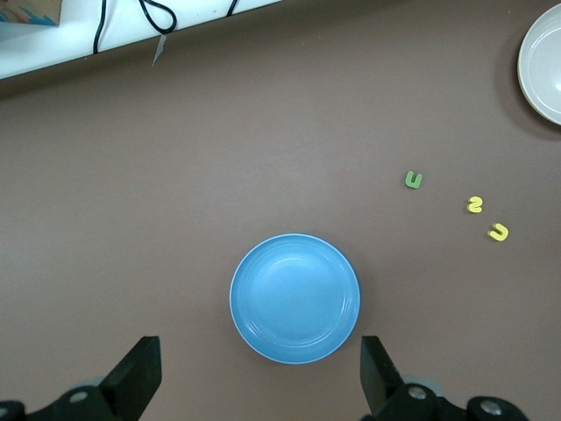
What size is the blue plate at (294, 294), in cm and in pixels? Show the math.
Physical span ~ 19.9 cm
Edges: (294, 233), (294, 363)
Span in pixels = 363 - 233 = 130 px
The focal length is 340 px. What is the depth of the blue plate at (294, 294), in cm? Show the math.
Depth = focal length * physical span / span in pixels = 340 * 19.9 / 130 = 52.0 cm
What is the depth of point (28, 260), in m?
0.560
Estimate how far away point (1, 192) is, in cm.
56.4
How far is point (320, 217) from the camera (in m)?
0.540
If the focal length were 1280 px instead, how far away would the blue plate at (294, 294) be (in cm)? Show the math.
Depth = focal length * physical span / span in pixels = 1280 * 19.9 / 130 = 195.9 cm
